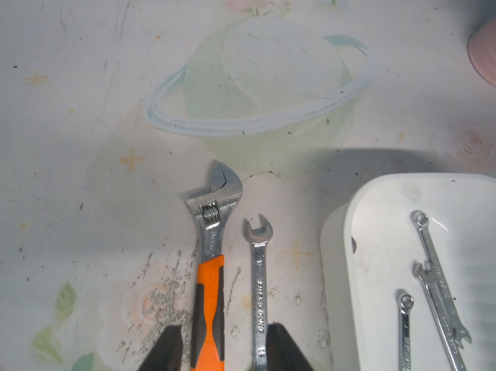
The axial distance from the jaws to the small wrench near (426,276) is 110 mm.
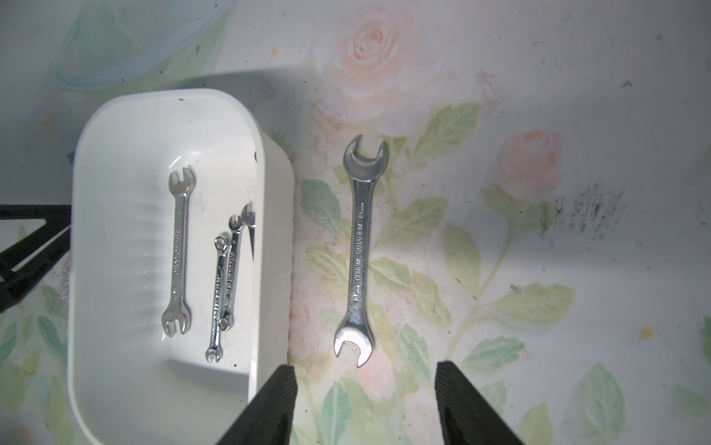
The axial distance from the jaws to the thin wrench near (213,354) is 98 mm.
